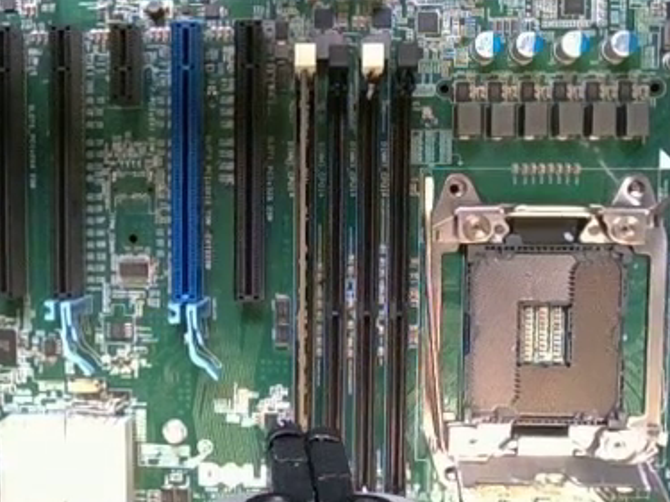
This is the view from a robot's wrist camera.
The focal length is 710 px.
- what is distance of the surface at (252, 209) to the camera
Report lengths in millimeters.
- 228 millimetres
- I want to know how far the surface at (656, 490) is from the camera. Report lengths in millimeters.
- 242 millimetres
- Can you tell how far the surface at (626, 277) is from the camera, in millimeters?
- 238 millimetres
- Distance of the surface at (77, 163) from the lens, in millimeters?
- 226 millimetres
